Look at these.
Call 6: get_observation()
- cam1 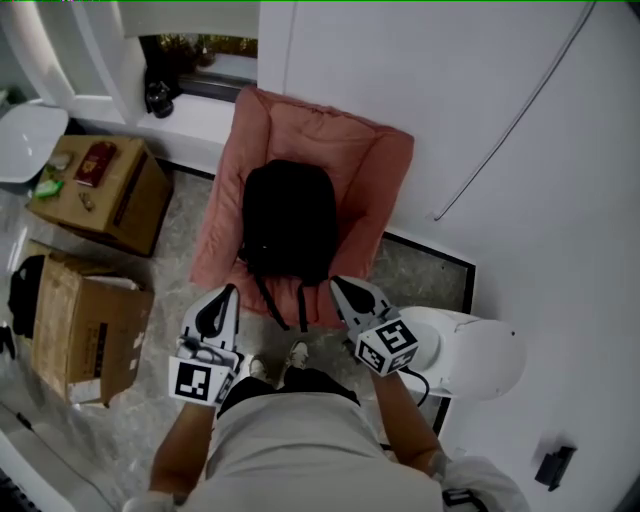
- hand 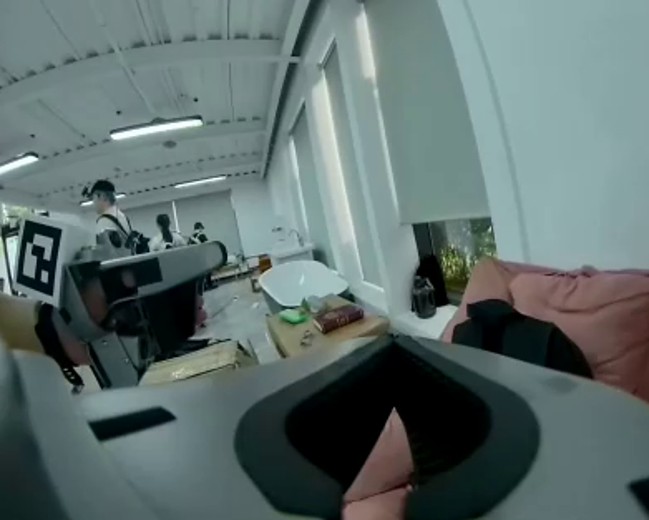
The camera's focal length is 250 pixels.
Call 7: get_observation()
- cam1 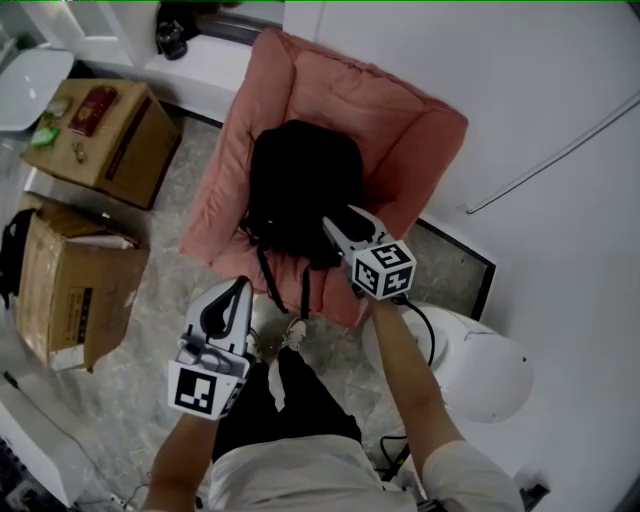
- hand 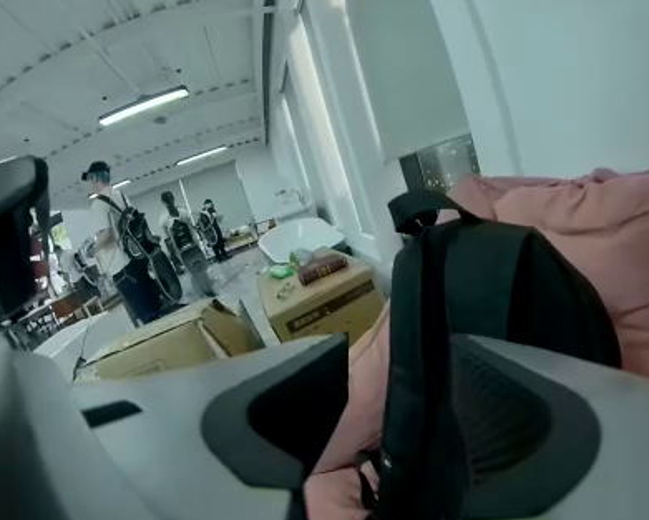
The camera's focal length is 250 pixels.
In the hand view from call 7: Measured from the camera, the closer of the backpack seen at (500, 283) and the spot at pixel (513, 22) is the backpack seen at (500, 283).
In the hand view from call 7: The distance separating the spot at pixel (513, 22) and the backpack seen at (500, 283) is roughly 0.51 meters.
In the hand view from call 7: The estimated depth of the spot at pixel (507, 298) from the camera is 0.14 meters.
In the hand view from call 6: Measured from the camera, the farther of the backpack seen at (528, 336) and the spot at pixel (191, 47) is the spot at pixel (191, 47).
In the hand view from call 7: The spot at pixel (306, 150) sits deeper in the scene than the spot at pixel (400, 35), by 3.00 meters.
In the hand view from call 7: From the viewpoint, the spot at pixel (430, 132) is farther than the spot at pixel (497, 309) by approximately 0.66 meters.
